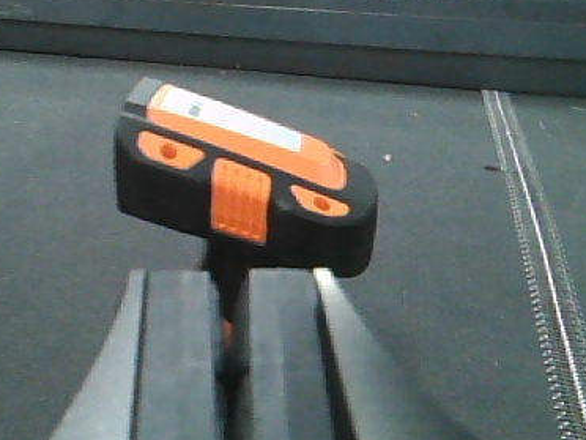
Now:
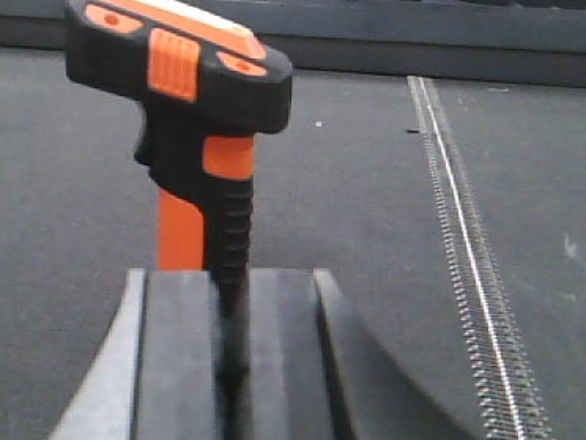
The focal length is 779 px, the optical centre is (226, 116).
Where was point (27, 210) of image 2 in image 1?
[79, 276]
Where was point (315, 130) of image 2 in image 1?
[384, 166]
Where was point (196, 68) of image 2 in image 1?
[266, 208]
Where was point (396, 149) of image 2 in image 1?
[474, 191]
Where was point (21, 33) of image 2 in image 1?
[71, 41]
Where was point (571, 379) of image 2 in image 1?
out of view
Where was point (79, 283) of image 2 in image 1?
hidden
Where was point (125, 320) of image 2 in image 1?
on the gripper
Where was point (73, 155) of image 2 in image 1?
hidden
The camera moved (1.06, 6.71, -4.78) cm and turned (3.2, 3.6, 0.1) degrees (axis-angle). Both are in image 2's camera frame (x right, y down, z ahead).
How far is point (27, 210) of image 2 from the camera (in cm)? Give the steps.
Same point in image 1: (79, 276)
Lens distortion: small
Corrected for the turn = (79, 276) rotated by (-3.2, -3.6, -0.1) degrees = (26, 325)
Shift in y = 325 - 210 = 115 px
Pixels from centre = 325 - 116 = 209 px
Depth = (focal length × move down - pixels from centre × move ahead) / shift = (779 × 6.71 - 209 × (-4.78)) / 115 = (5227.09 - (-999.02)) / 115 = 6226.11 / 115 = 54.1 cm
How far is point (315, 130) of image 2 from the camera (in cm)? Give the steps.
Same point in image 1: (384, 166)
Lens distortion: small
Corrected for the turn = (384, 166) rotated by (-3.2, -3.6, -0.1) degrees = (334, 209)
Shift in y = 209 - 130 = 79 px
Pixels from centre = 209 - 116 = 93 px
Depth = (focal length × move down - pixels from centre × move ahead) / shift = (779 × 6.71 - 93 × (-4.78)) / 79 = (5227.09 - (-444.54)) / 79 = 5671.63 / 79 = 71.8 cm
